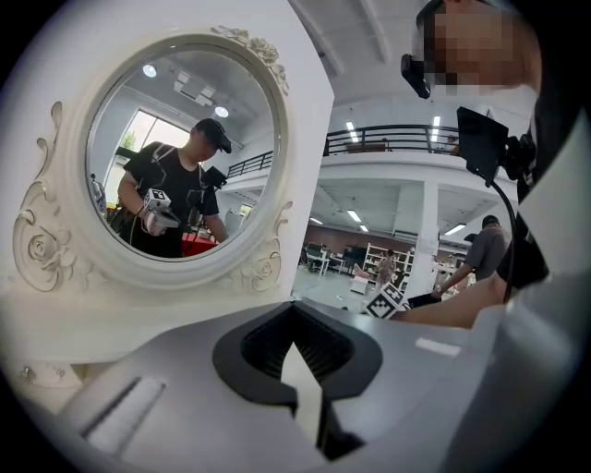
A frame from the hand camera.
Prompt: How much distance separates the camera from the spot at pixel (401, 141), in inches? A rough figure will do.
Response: 77 in.

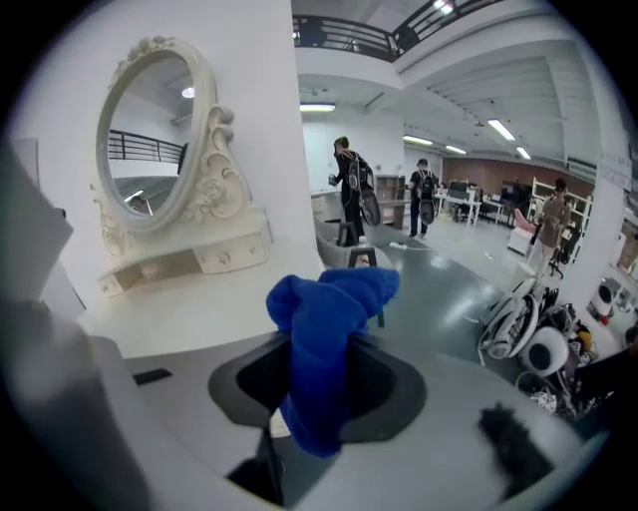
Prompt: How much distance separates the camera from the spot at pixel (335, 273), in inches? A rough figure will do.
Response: 4 in.

